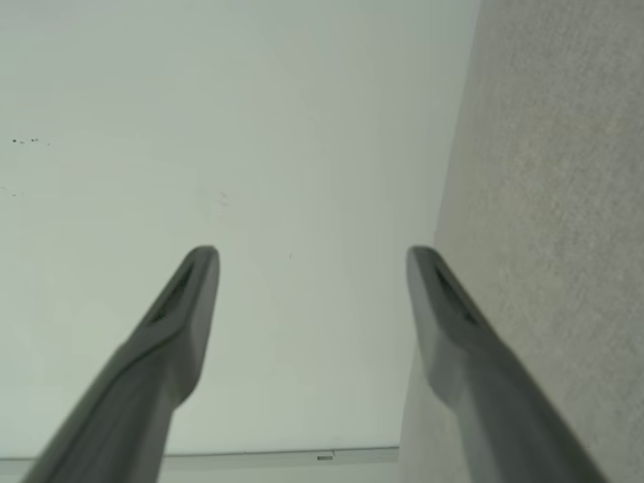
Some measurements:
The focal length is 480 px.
Q: depth from camera for pixel (92, 284)
I need it in centimetres. No need to be exact. Leave out the unit.
A: 76
Q: I wonder if pixel (156, 438) is further away from the camera than pixel (41, 399).
A: No
Q: Identify the one closer to the camera: pixel (16, 389) or pixel (181, 32).
A: pixel (181, 32)
